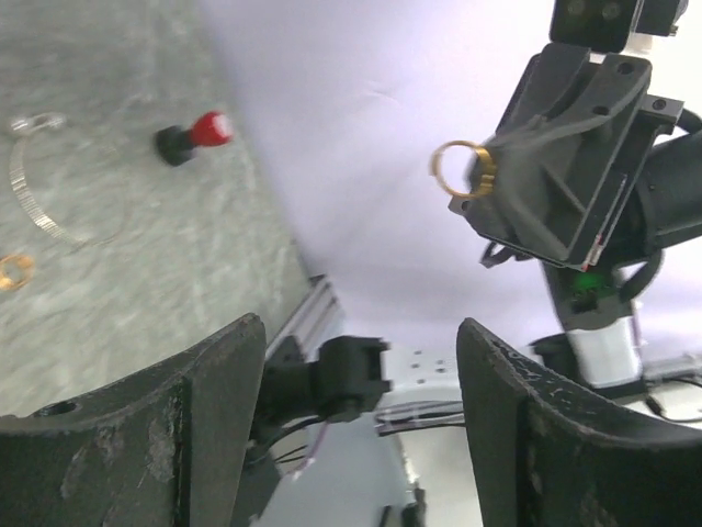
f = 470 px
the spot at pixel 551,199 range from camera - 7.9 inches
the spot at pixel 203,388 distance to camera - 3.9 inches
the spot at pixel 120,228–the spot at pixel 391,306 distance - 19.1 inches
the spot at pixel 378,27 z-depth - 26.5 inches
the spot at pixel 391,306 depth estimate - 32.4 inches
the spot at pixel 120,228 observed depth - 17.3 inches
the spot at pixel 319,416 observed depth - 20.6 inches
